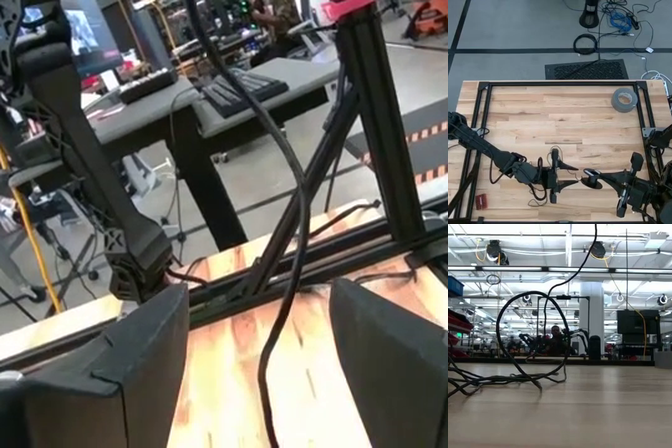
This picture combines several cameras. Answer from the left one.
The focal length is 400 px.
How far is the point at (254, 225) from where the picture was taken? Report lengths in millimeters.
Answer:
That's 2358 mm.
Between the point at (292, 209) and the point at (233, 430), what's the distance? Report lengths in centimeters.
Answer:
Roughly 26.3 cm.
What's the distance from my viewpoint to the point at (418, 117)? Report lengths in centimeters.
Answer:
The camera is 273.7 cm from the point at (418, 117).
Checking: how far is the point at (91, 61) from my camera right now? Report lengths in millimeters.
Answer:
I'd estimate 1085 mm.
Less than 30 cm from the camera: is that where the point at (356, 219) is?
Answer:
Nope
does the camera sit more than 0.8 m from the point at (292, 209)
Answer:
Nope
